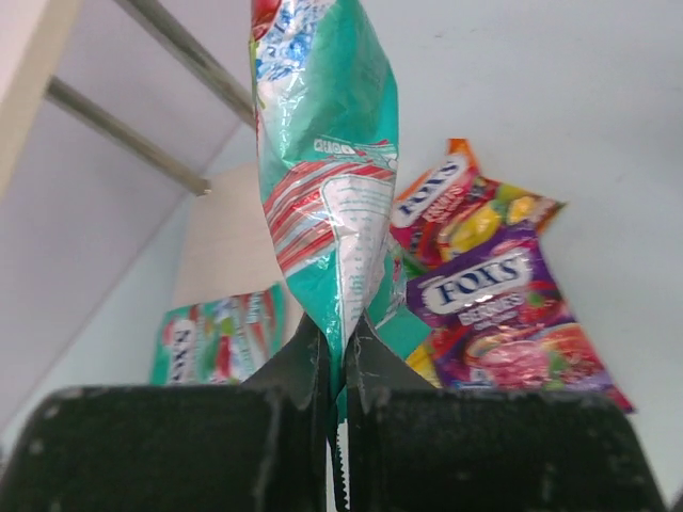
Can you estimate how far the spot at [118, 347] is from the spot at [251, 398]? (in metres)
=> about 0.709 metres
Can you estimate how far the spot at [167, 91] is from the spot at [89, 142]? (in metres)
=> about 0.131 metres
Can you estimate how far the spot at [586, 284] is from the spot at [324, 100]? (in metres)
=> about 0.343 metres
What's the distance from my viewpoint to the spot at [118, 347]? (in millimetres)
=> about 641 millimetres
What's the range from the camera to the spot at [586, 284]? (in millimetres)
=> about 365 millimetres
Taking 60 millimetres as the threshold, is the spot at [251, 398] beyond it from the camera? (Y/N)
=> N
